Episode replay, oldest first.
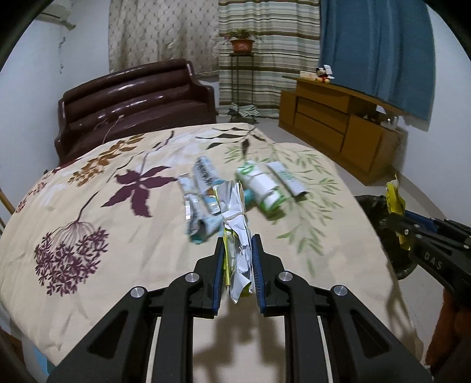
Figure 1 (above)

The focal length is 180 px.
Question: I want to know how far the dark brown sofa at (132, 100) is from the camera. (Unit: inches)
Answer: 68.4 in

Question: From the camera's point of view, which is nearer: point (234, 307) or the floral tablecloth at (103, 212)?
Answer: point (234, 307)

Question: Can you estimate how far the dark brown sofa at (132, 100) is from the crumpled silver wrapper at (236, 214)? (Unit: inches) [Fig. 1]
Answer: 95.3 in

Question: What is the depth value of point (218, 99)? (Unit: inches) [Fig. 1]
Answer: 95.4 in

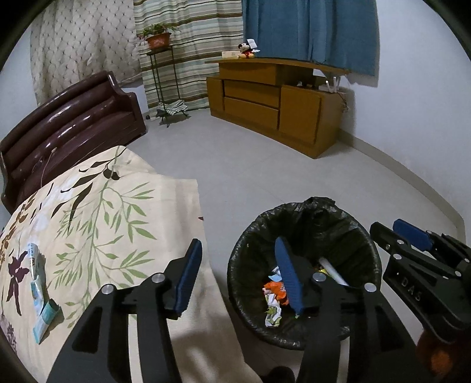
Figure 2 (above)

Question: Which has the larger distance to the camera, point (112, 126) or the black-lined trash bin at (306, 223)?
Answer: point (112, 126)

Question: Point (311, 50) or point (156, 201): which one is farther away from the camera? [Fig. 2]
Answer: point (311, 50)

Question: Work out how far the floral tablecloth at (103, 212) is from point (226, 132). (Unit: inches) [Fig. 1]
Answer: 13.5 in

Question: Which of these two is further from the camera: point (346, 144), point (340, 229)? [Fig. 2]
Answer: point (346, 144)

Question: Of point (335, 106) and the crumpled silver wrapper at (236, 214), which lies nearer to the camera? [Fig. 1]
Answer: the crumpled silver wrapper at (236, 214)

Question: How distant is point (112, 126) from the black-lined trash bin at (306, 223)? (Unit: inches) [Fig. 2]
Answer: 77.2 in

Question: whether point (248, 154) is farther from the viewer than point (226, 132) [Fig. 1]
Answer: no

